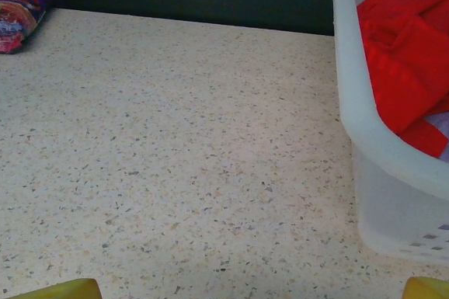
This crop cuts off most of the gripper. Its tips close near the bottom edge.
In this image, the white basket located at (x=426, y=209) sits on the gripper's right.
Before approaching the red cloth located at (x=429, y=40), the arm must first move 0.106m to the right and 0.068m up.
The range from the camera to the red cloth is 0.178m.
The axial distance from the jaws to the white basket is 0.041m.
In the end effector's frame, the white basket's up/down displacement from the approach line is 0.006m up.
